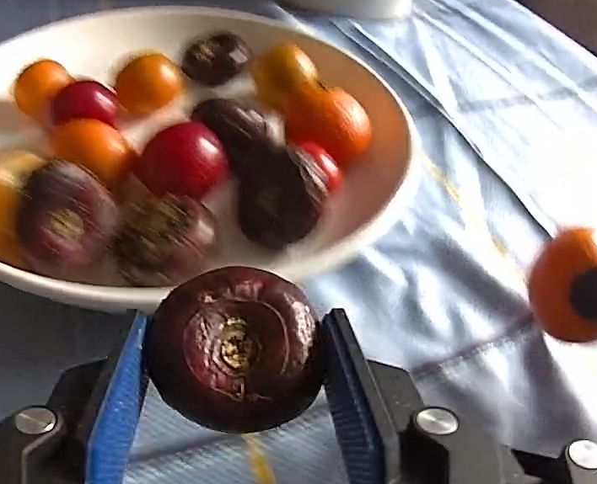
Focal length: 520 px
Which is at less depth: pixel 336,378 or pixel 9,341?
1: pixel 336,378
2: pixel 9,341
1

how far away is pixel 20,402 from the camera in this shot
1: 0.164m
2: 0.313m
1

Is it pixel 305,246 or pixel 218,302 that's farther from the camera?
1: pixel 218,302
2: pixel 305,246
2

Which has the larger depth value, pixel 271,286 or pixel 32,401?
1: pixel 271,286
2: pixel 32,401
2

